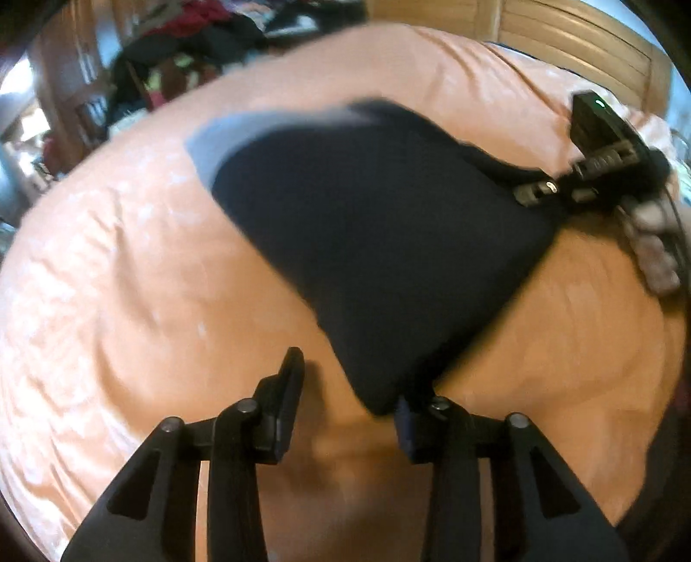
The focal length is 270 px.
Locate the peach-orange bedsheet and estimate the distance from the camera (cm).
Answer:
(129, 280), 18.4 cm

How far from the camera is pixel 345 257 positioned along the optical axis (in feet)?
0.520

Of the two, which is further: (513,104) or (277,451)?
(513,104)

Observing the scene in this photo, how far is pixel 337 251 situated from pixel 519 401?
0.136 metres

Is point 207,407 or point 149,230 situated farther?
point 149,230

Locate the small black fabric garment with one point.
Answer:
(381,241)

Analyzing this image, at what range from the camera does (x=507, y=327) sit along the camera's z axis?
5.26 inches

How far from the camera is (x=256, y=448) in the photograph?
0.213 feet

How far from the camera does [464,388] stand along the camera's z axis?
0.119 meters

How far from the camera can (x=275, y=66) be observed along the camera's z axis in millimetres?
598

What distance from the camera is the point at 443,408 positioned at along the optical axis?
7.7cm

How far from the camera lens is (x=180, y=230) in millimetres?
211

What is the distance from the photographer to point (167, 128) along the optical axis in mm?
415

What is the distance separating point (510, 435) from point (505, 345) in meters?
0.079

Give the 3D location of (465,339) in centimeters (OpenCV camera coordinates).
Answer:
(6.5, 2.7, 13.1)

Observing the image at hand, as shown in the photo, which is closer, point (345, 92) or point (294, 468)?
point (294, 468)

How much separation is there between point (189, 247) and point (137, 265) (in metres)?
0.062

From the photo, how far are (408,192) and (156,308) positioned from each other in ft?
0.683

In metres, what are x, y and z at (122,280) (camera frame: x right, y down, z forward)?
(-0.204, -0.007, 0.183)
